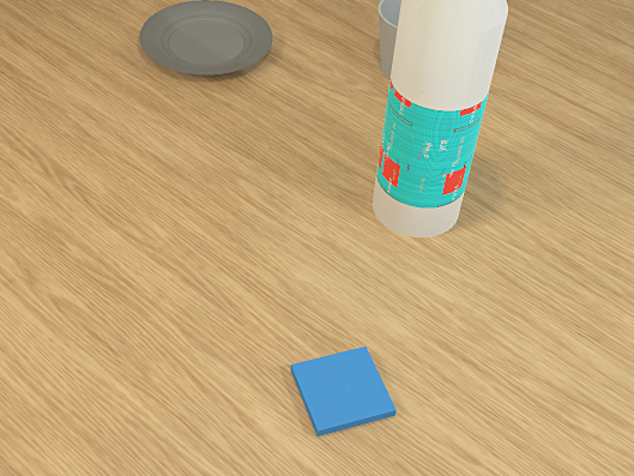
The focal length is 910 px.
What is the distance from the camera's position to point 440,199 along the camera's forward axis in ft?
2.81

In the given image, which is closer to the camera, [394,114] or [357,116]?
[394,114]

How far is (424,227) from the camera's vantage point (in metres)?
0.88

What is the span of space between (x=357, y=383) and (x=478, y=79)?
0.897ft

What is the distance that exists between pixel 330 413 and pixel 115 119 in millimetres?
439

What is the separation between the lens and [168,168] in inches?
36.99

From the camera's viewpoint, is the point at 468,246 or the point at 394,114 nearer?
the point at 394,114

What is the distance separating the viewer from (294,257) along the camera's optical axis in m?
0.86

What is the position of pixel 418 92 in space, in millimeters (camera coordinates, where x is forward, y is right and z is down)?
(776, 87, -123)

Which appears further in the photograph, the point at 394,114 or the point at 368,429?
the point at 394,114

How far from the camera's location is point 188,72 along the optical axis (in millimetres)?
1034

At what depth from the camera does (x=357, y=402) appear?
742 mm

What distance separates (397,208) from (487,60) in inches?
6.99

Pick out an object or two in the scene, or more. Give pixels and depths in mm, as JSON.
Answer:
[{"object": "tile", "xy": [342, 391], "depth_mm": 748}, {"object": "plate", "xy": [205, 37], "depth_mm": 1102}]

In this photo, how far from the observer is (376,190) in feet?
2.93

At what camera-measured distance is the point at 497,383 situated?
2.540 ft

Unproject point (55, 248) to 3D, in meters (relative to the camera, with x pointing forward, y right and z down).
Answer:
(0.851, -0.245, 0.010)

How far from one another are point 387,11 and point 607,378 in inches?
19.66
